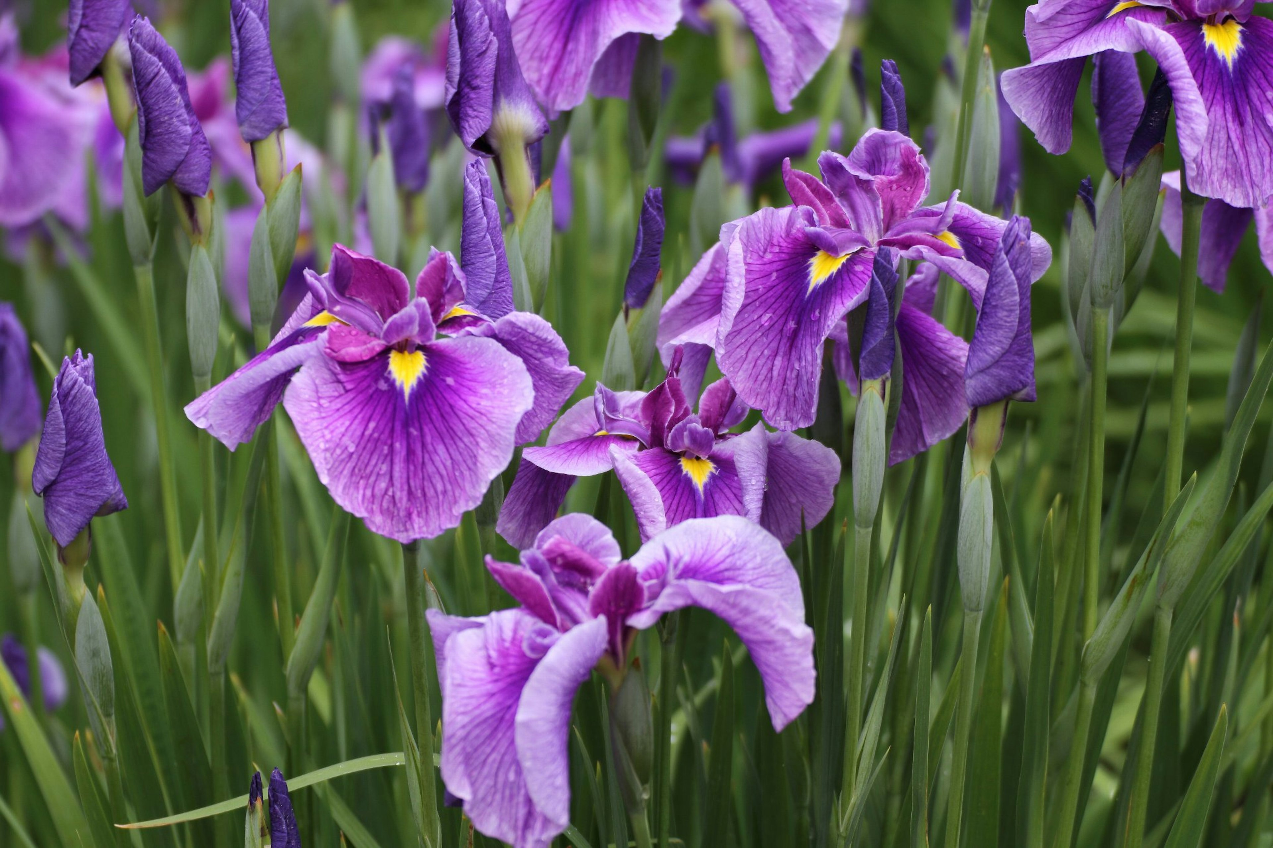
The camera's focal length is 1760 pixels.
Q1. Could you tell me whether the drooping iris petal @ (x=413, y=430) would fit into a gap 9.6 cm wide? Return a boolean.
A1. true

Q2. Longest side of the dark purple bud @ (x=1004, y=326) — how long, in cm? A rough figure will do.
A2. 6 cm

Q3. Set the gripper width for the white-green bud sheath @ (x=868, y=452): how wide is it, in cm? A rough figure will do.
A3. 1 cm

